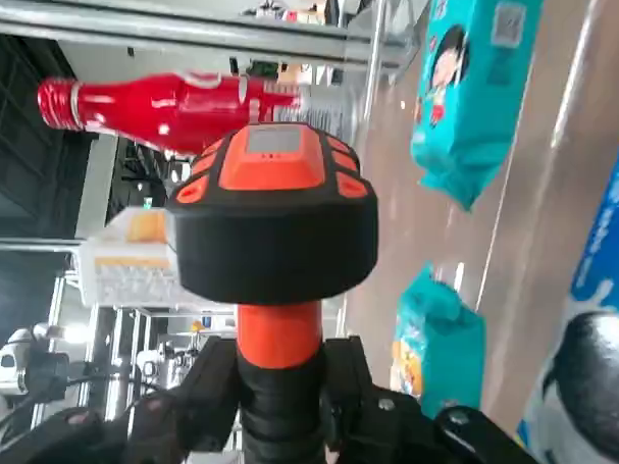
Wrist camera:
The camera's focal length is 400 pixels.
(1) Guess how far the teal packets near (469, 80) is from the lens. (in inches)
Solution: 6.7 inches
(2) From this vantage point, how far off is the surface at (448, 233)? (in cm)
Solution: 42.3 centimetres
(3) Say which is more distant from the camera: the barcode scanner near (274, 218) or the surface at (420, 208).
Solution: The surface at (420, 208)
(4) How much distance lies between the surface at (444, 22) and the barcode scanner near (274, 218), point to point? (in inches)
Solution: 6.2 inches
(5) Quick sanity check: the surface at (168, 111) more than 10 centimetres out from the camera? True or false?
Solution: True
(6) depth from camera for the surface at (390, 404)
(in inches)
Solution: 4.2 inches
